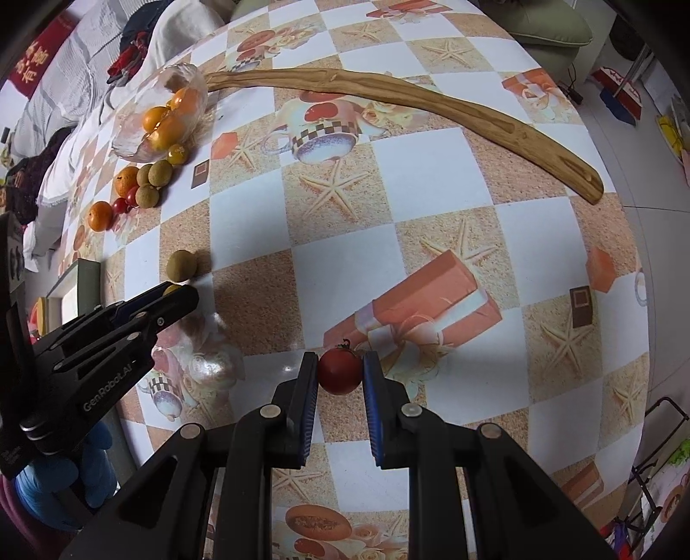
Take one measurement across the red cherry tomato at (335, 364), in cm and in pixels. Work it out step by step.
Real span ≈ 2.1 cm
Edges: (326, 351), (353, 390)
Span in pixels = sqrt((353 - 326)^2 + (390 - 351)^2) = 47 px
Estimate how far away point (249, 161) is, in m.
0.18
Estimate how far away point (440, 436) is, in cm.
6.0
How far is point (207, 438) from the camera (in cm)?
6.3
